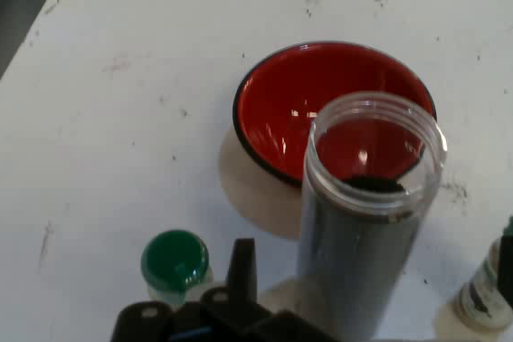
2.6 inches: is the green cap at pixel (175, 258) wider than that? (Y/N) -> N
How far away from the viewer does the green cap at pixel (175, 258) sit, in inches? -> The green cap at pixel (175, 258) sits about 11.9 inches away.
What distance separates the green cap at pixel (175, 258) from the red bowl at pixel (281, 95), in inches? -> 8.5 inches
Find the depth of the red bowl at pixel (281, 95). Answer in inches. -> The red bowl at pixel (281, 95) sits about 18.7 inches away.
